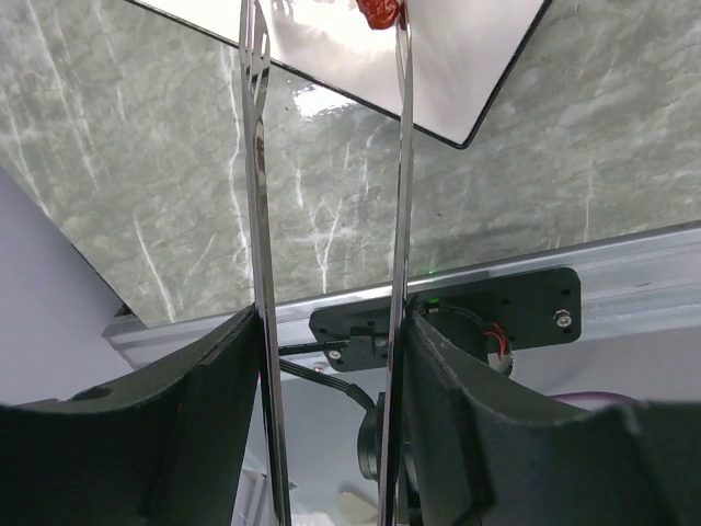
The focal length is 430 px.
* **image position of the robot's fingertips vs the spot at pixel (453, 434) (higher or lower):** higher
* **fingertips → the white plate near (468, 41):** 0.143 metres
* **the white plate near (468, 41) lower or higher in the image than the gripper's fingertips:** higher
